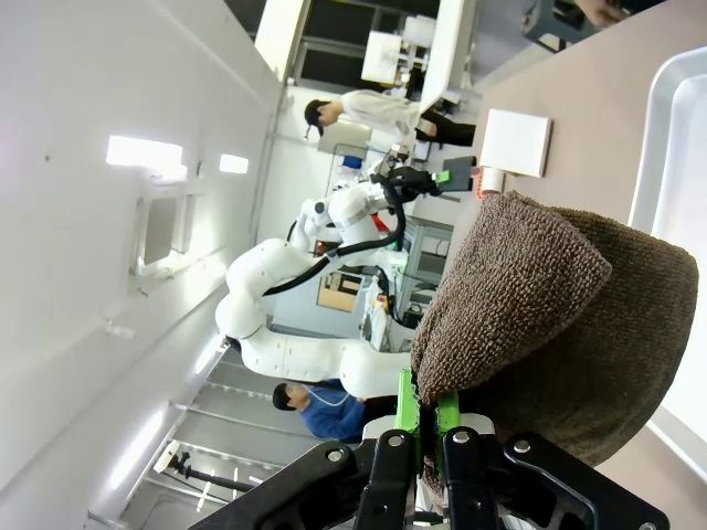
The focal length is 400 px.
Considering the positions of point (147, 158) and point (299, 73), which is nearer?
point (147, 158)

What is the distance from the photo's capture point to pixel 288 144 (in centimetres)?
543.2

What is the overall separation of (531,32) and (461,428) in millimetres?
2341

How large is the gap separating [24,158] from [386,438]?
1.989m

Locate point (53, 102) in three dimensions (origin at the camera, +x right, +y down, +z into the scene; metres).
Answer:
(-1.395, -0.830, 1.422)

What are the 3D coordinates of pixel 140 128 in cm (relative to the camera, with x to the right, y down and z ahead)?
(-136.0, -97.6, 229.9)

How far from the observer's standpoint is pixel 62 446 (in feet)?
5.988

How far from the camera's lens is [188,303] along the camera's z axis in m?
3.698

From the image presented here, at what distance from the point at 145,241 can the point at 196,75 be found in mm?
1420

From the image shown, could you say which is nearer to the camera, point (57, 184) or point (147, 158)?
point (57, 184)

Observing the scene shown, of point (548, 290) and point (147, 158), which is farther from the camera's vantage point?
point (147, 158)

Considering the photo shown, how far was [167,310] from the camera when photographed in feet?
10.656

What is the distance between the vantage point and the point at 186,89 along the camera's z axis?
2.780m

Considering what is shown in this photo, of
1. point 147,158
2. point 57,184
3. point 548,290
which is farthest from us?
point 147,158

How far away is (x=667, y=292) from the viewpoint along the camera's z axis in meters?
0.113

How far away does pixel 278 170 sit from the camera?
5446 millimetres

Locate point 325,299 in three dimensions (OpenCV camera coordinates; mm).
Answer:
(-187, 195, 3413)

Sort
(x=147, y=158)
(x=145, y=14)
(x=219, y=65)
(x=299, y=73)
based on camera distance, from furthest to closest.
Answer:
(x=299, y=73) → (x=219, y=65) → (x=147, y=158) → (x=145, y=14)

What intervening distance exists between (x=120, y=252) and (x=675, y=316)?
9.198 ft

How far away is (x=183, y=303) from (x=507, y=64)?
3497mm

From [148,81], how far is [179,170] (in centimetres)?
90.3

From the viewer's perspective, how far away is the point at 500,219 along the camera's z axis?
0.376ft

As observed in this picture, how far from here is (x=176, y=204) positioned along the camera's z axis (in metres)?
3.095
